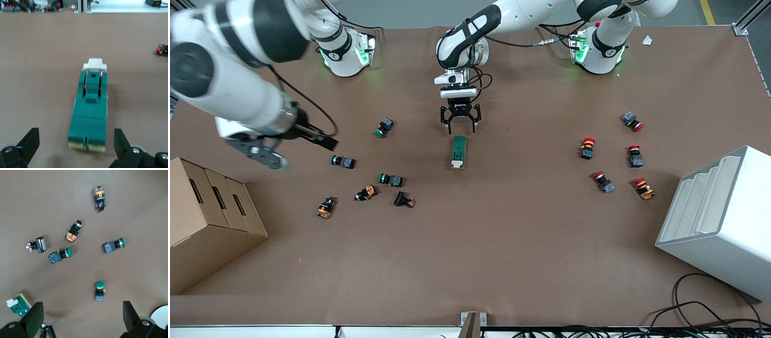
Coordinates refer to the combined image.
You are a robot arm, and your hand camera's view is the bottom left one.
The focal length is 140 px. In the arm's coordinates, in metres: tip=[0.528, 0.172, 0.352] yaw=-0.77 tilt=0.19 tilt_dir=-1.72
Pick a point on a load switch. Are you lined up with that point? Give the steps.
Load switch: pixel (18, 305)
Going straight down, the gripper lands at: (77, 245)
Error right in the picture ≈ -0.227 m
Error up in the picture ≈ -0.205 m
Picture right, in the arm's axes = (cos(yaw), sin(yaw)) = (cos(-0.77), sin(-0.77)) = (0.718, -0.696)
Picture up, in the arm's axes = (-sin(yaw), cos(yaw)) = (0.696, 0.718)
Move = error right * picture right + error up * picture up = -0.227 * (0.718, -0.696) + (-0.205) * (0.696, 0.718) = (-0.306, 0.011) m
New position = tip + move = (0.528, 0.172) + (-0.306, 0.011) = (0.222, 0.183) m
Length of the move = sqrt((-0.306)^2 + 0.011^2) = 0.306 m
Lined up (within 0.02 m)? 0.306 >= 0.02, so no
